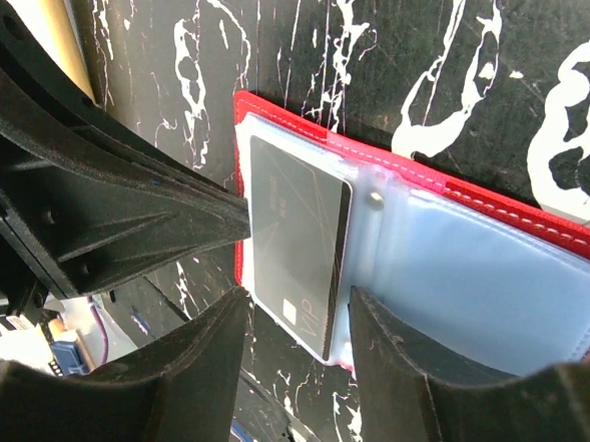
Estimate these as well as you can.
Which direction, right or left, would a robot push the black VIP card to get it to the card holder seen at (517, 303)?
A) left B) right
B)

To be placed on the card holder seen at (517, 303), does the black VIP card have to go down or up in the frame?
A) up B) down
B)

